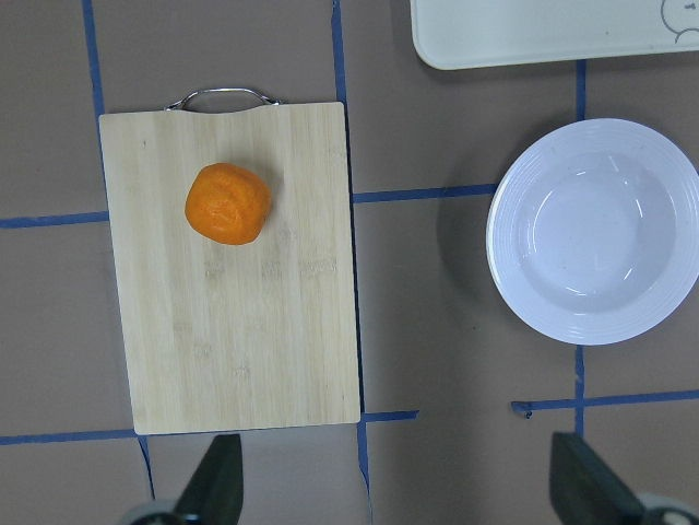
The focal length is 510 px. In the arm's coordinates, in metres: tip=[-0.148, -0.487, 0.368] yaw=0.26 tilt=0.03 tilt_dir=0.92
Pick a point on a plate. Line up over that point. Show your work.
Plate: at (593, 229)
Where the gripper would land: (360, 284)
Offset right in the image: about 0.243 m
Offset up in the image: about 0.053 m
Image right, in the arm's axes = (cos(yaw), sin(yaw)) = (cos(0.26), sin(0.26)) = (0.966, 0.257)
Image up, in the arm's axes = (-sin(yaw), cos(yaw)) = (-0.257, 0.966)
Move = offset right * image right + offset up * image up = 0.243 * (0.966, 0.257) + 0.053 * (-0.257, 0.966) = (0.221, 0.114) m
New position = tip + move = (-0.148, -0.487) + (0.221, 0.114) = (0.073, -0.373) m
Distance to move = sqrt(0.221^2 + 0.114^2) = 0.249 m
Already lined up (within 0.02 m)? 0.249 >= 0.02, so no
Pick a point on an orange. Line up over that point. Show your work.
Orange: at (229, 199)
Where the gripper would land: (360, 284)
Offset right in the image: about -0.113 m
Offset up in the image: about 0.088 m
Image right, in the arm's axes = (cos(yaw), sin(yaw)) = (cos(0.26), sin(0.26)) = (0.966, 0.257)
Image up, in the arm's axes = (-sin(yaw), cos(yaw)) = (-0.257, 0.966)
Move = offset right * image right + offset up * image up = -0.113 * (0.966, 0.257) + 0.088 * (-0.257, 0.966) = (-0.132, 0.056) m
New position = tip + move = (-0.148, -0.487) + (-0.132, 0.056) = (-0.280, -0.431) m
Distance to move = sqrt((-0.132)^2 + 0.056^2) = 0.143 m
Already lined up (within 0.02 m)? 0.143 >= 0.02, so no
